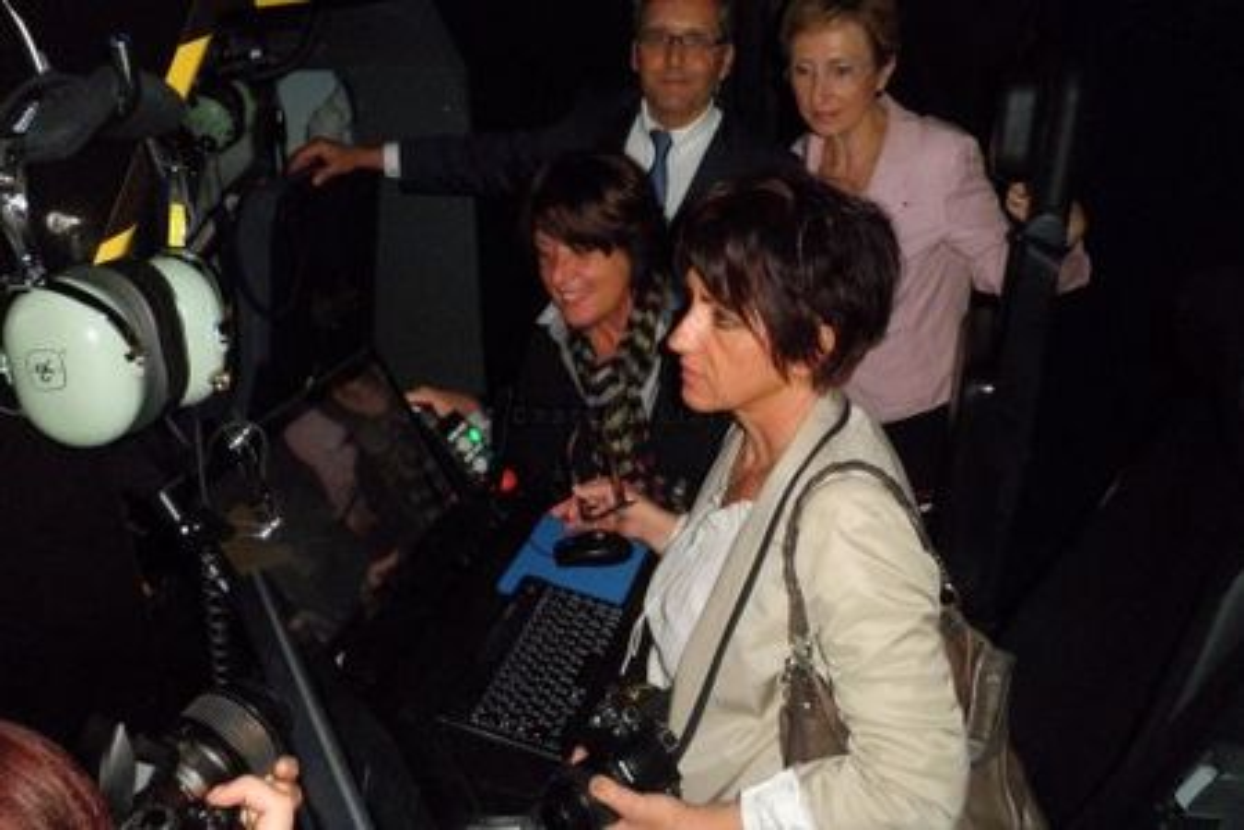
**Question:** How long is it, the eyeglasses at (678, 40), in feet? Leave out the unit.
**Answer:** 0.4

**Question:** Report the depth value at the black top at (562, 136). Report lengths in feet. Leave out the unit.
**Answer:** 8.3

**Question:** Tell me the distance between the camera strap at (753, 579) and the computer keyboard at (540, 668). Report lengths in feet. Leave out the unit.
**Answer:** 1.1

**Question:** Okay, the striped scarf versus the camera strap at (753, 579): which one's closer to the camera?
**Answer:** camera strap

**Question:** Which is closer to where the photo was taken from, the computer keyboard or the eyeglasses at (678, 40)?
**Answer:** computer keyboard

